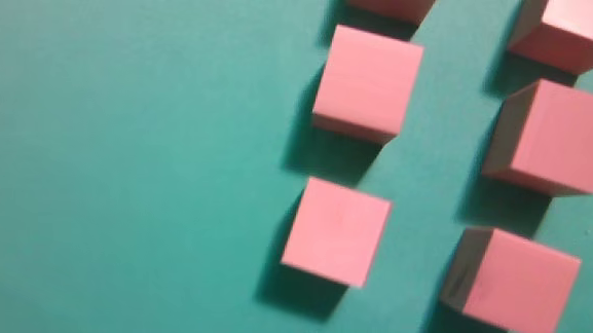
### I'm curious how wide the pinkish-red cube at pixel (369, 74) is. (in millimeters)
30 mm.

